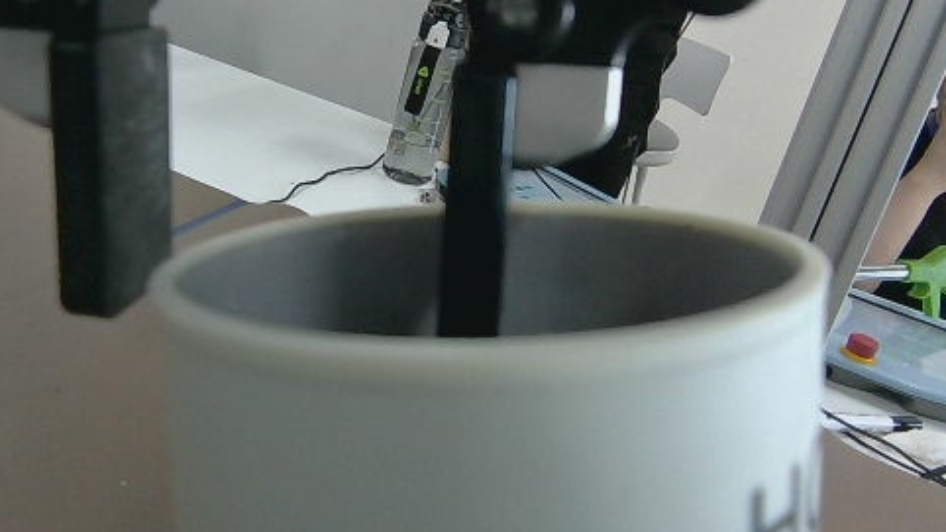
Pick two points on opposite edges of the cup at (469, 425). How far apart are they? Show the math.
Actual size ≈ 7.5 cm
Endpoints: (171, 425), (817, 425)
Size in the image = 817 - 171 = 646 px
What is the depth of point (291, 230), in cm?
14.2
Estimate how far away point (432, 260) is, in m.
0.15
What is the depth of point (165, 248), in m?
0.14
